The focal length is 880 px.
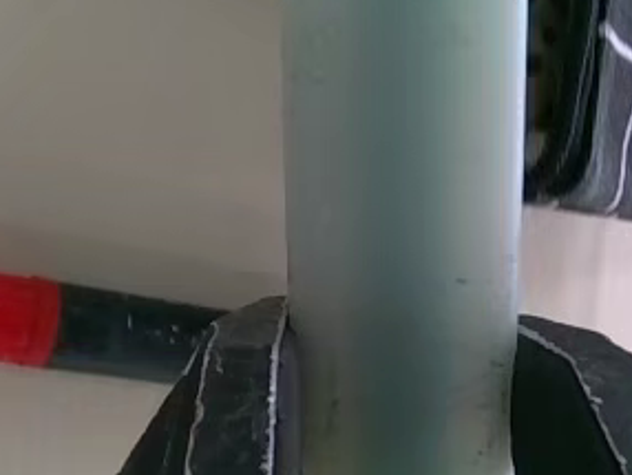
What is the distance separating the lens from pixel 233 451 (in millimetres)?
66

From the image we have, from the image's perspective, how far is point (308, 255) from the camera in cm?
8.9

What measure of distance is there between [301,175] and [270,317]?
0.049 feet

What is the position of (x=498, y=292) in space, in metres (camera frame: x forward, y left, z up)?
(0.088, -0.018, -0.006)

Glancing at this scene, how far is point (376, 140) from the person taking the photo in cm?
8.5

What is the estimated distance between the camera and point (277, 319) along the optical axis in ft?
0.29

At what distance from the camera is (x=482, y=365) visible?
0.287 feet

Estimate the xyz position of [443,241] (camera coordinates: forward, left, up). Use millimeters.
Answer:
(85, -12, 0)

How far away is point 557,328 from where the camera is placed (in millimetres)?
89

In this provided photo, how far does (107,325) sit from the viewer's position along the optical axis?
0.13 m

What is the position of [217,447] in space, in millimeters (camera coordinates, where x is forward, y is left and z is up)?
(67, 8, -16)

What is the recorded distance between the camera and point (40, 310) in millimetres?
127

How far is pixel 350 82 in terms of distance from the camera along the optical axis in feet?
0.28

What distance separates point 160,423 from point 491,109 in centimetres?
4.3
